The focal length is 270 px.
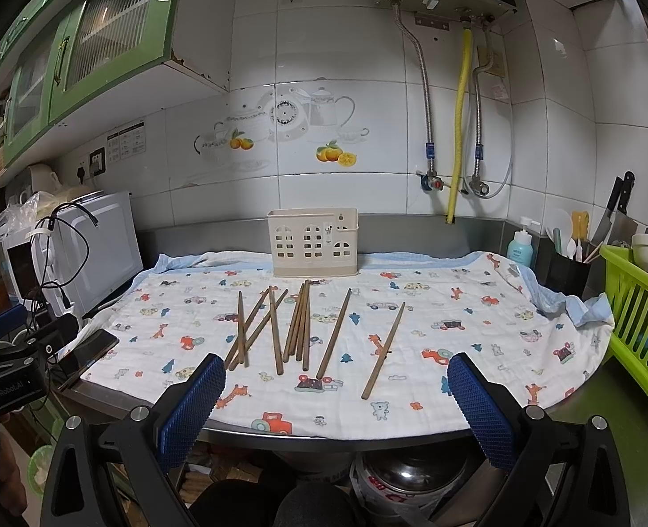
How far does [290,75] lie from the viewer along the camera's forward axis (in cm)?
57.5

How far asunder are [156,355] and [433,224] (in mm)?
691

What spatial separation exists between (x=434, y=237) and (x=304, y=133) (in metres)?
0.44

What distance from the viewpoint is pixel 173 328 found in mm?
428

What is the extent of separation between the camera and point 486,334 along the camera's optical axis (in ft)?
1.23

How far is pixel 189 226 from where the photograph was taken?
696mm

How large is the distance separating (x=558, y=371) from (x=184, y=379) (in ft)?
1.72

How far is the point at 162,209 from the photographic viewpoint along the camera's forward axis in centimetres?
70.7

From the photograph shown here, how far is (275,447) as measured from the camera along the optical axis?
246 mm

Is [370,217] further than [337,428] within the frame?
Yes

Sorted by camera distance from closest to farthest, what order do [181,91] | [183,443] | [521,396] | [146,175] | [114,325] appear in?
[183,443] → [521,396] → [114,325] → [181,91] → [146,175]

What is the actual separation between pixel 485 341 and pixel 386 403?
0.662ft

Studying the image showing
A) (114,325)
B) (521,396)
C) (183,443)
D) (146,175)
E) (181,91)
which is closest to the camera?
(183,443)

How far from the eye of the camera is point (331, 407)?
0.907 feet

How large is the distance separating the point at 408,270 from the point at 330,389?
39.8 cm

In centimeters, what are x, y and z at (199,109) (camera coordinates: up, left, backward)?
(42.4, 33.9, -60.3)

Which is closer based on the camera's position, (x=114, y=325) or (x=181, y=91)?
(x=114, y=325)

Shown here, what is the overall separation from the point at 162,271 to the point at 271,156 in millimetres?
437

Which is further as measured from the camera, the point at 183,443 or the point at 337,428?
the point at 337,428

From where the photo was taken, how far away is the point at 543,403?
0.22 m

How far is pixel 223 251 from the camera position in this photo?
71.8 cm

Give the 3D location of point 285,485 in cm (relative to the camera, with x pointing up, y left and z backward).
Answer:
(-63.7, 11.9, -59.3)

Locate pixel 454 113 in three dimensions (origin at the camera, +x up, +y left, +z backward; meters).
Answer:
(0.406, -0.339, -0.586)
